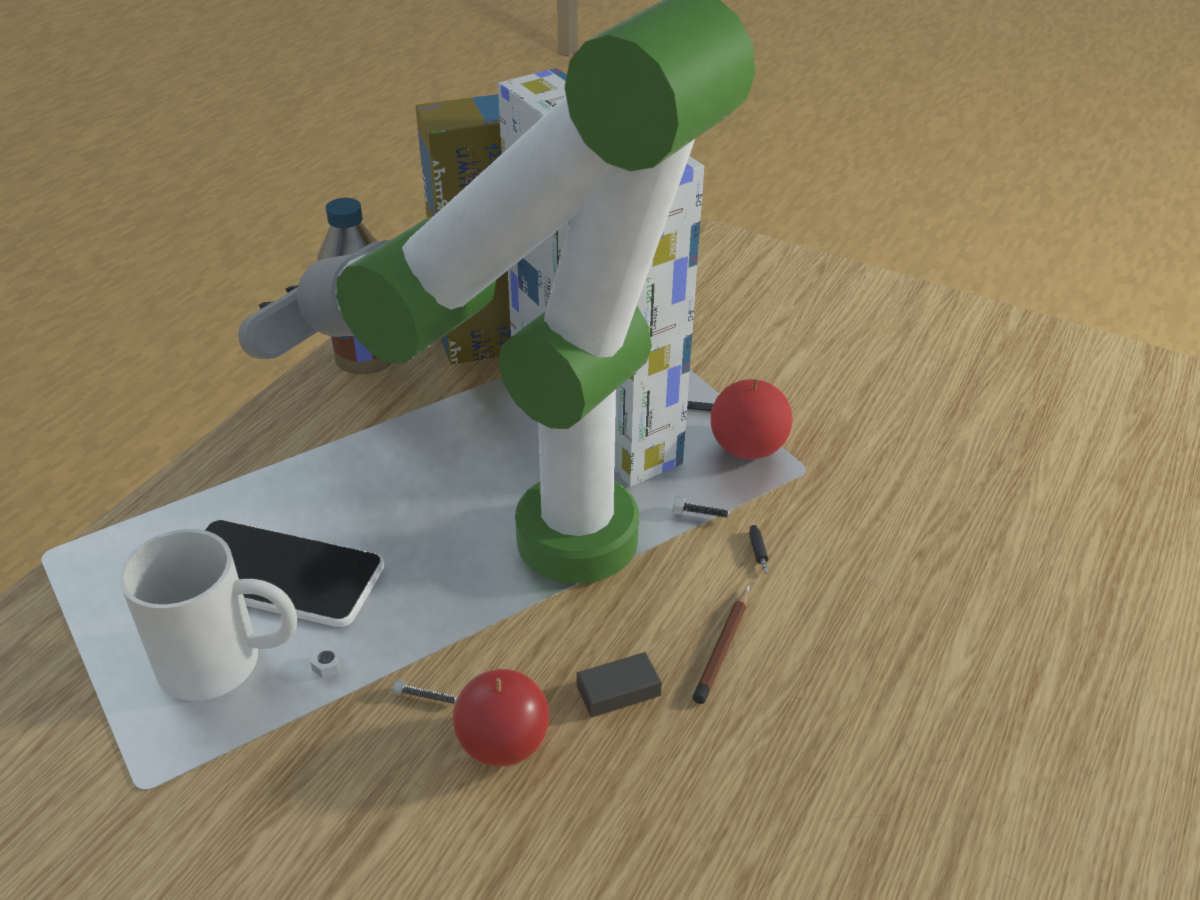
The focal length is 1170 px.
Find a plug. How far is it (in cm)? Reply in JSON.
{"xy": [758, 547], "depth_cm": 90.8}
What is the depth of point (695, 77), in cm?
60.2
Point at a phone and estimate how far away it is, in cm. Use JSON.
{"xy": [302, 571], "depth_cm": 88.5}
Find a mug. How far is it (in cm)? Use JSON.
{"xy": [203, 626], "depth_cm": 76.2}
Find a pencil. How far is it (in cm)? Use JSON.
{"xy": [720, 649], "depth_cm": 83.2}
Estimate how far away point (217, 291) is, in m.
2.623
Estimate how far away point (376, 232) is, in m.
2.821
